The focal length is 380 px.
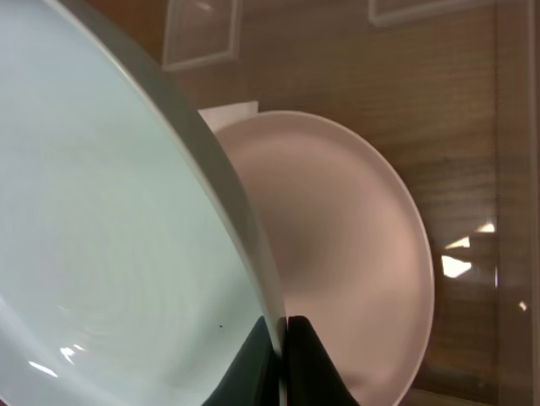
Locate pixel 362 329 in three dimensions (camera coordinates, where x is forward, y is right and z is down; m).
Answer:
(0.194, 0.047, 0.064)

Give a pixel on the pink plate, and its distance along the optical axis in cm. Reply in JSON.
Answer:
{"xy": [359, 248], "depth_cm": 19.9}

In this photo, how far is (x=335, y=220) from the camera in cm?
20.8

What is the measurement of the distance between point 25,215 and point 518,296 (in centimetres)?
21.8

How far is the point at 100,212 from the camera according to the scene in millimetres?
132

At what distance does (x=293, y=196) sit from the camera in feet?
0.734

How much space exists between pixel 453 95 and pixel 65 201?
0.192 metres

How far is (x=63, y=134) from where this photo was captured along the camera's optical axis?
0.404 feet

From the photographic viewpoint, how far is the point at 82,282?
0.151m

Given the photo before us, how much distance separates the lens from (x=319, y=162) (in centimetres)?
21.4

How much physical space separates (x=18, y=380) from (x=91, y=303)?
5.9 cm

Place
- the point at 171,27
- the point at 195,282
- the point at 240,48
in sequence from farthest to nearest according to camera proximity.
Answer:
1. the point at 171,27
2. the point at 240,48
3. the point at 195,282

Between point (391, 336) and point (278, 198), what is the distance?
0.098 m

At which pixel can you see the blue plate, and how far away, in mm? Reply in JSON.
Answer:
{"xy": [61, 212], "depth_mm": 141}

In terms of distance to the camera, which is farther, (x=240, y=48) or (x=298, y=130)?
(x=240, y=48)

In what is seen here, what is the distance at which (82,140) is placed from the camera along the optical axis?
4.75 inches

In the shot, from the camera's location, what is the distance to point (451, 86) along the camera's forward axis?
20.1cm

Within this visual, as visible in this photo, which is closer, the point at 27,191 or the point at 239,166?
the point at 27,191

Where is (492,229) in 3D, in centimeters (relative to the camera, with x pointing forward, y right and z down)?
(18.4, 11.0, 1.3)
